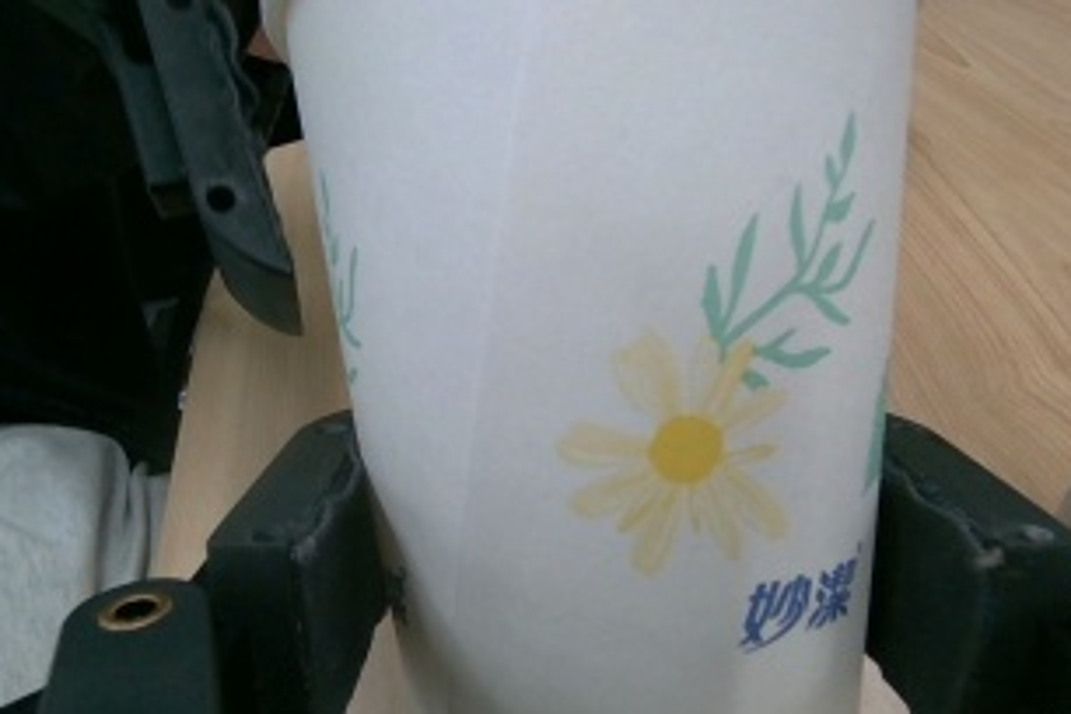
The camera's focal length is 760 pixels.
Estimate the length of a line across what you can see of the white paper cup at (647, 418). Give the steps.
Physical size ≈ 5.1 cm
Edge pixels: (358, 418), (880, 418)
Size in pixels = 880 - 358 = 522 px
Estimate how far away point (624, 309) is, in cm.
6.3
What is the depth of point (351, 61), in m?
0.063
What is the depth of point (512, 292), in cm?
6.3
